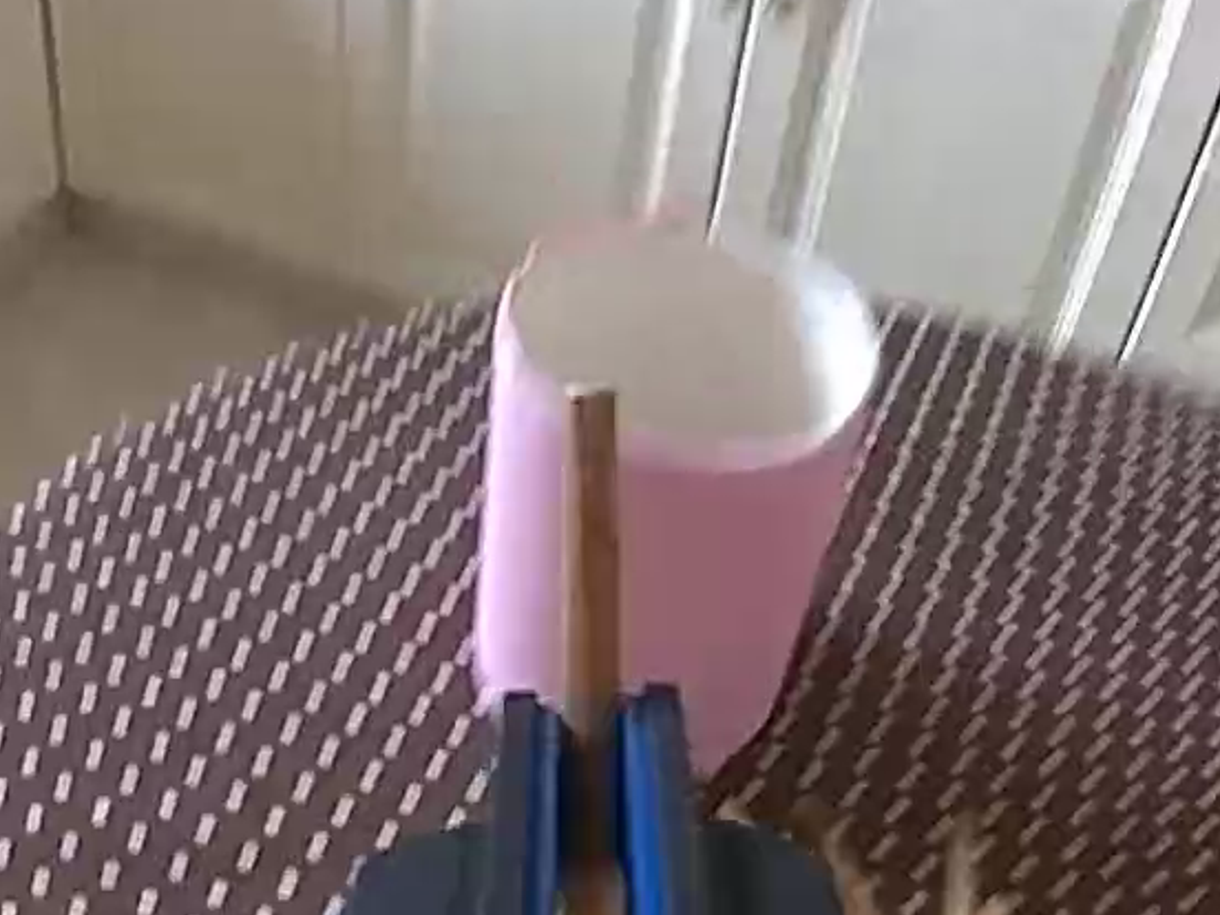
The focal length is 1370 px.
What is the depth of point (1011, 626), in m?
0.372
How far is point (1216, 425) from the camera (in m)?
0.452
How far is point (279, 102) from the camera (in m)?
1.404
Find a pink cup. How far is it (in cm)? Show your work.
Pixel: (739, 361)
Edges: (486, 460), (835, 529)
Size in the image = √((835 - 486)² + (529 - 460)²) = 356 px
Actual size ≈ 7.5 cm
Distance from the camera = focal length × actual size / size in the image = 1370 × 7.5 / 356 = 28.9 cm
